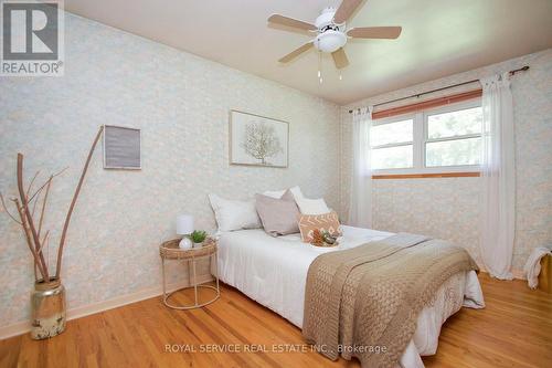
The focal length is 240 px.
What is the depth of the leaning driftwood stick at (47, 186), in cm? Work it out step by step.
Edge pixels: (24, 203), (66, 167)
Real size ≈ 41.6 cm
Size in the image = √((66 − 24)² + (203 − 167)²) = 55 px
Distance from the camera = focal length × real size ÷ size in the image = 240 × 41.6 ÷ 55 = 181.5 cm
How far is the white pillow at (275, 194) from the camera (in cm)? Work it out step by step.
Edge pixels: (261, 193), (286, 191)
Real size ≈ 30.3 cm
Size in the image = √((286 − 261)² + (193 − 191)²) = 25 px
Distance from the camera = focal length × real size ÷ size in the image = 240 × 30.3 ÷ 25 = 290.9 cm
